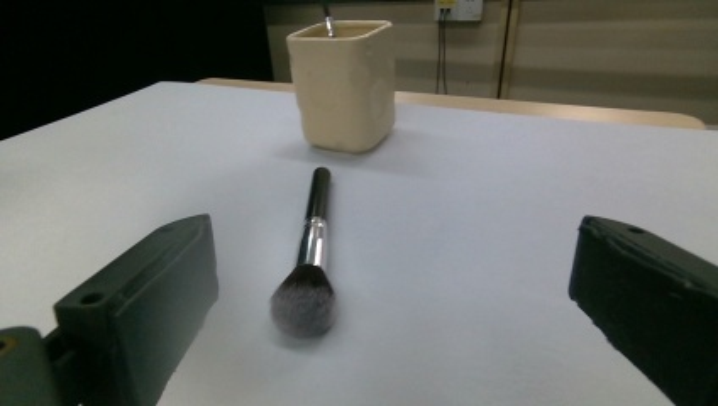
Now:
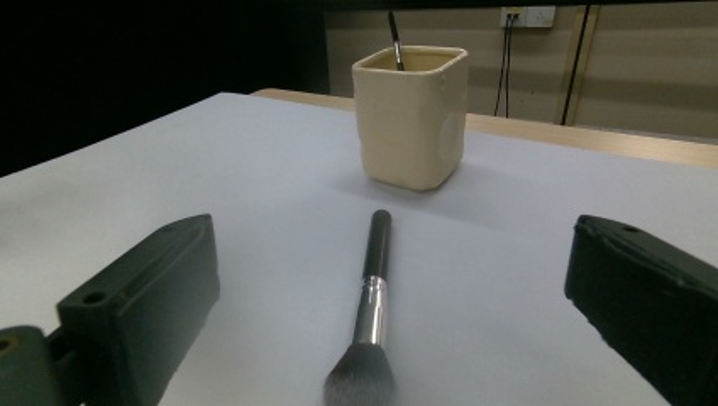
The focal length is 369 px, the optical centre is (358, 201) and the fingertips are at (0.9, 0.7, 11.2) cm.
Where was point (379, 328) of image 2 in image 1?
[320, 256]
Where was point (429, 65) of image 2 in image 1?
[356, 33]
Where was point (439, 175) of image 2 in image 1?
[373, 136]
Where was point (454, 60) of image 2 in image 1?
[379, 29]
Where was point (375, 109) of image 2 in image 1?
[309, 76]
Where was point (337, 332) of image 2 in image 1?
[284, 266]
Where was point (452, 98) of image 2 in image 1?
[380, 64]
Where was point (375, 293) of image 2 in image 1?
[316, 229]
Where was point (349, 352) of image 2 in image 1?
[293, 272]
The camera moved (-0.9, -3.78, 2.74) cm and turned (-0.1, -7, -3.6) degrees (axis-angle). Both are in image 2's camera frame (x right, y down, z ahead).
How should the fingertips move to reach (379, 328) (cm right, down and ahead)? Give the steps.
Same point in image 1: (320, 256)
Lens distortion: small
Without the rotation = (320, 256) rotated by (0.1, 7, 3.6) degrees = (362, 254)
Shift in y = 254 - 328 = -74 px
Pixels from centre = 254 - 201 = 53 px
Depth = (focal length * move down - pixels from centre * move ahead) / shift = (369 * (-3.78) - 53 * 2.74) / (-74) = (-1394.82 - 145.22) / (-74) = -1540.04 / (-74) = 20.8 cm
Right of the camera = (x - centre x) * depth / focal length = (379 - 358) * 20.8 / 369 = 1.2 cm
Down from the camera = (y - centre y) * depth / focal length = (328 - 201) * 20.8 / 369 = 7.2 cm
Offset = (right, down, depth) - fingertips = (1.2, 7.2, 20.8) - (0.9, 0.7, 11.2) = (0.3, 6.5, 9.6) cm
Would the fingertips close on that exact spot? no
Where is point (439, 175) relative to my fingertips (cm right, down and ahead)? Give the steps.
Same point in image 1: (373, 136)
Lens distortion: small
Without the rotation = (373, 136) rotated by (0.1, 7, 3.6) degrees = (423, 137)
Shift in y = 137 - 175 = -38 px
Pixels from centre = 137 - 201 = -64 px
Depth = (focal length * move down - pixels from centre * move ahead) / shift = (369 * (-3.78) - (-64) * 2.74) / (-38) = (-1394.82 - (-175.36)) / (-38) = -1219.46 / (-38) = 32.1 cm
Right of the camera = (x - centre x) * depth / focal length = (439 - 358) * 32.1 / 369 = 7.0 cm
Down from the camera = (y - centre y) * depth / focal length = (175 - 201) * 32.1 / 369 = -2.3 cm
Offset = (right, down, depth) - fingertips = (7.0, -2.3, 32.1) - (0.9, 0.7, 11.2) = (6.1, -3.0, 20.9) cm
Would the fingertips close on that exact spot? no
